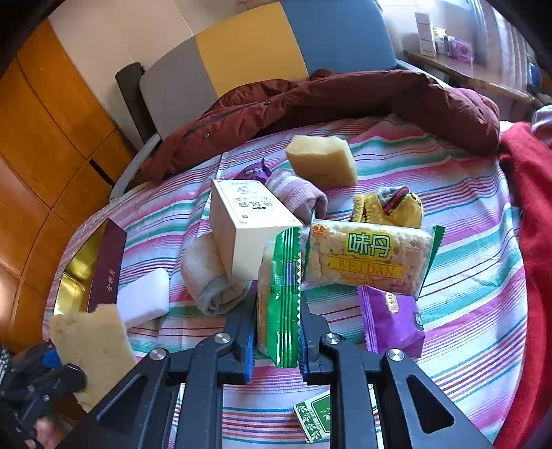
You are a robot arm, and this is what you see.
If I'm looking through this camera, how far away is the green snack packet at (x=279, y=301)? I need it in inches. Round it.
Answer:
roughly 3 inches
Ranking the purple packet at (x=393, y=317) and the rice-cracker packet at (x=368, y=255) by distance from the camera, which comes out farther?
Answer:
the rice-cracker packet
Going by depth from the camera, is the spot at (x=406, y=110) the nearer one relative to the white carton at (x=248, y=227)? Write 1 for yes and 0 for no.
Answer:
0
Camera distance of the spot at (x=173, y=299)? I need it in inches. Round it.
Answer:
roughly 9 inches
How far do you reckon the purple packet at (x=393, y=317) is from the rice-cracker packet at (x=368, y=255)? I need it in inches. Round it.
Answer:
roughly 2 inches
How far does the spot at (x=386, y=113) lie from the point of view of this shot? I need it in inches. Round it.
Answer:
roughly 11 inches
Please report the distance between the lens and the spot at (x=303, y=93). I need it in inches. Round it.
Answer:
roughly 11 inches
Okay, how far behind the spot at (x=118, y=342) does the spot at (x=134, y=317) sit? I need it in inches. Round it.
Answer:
roughly 4 inches
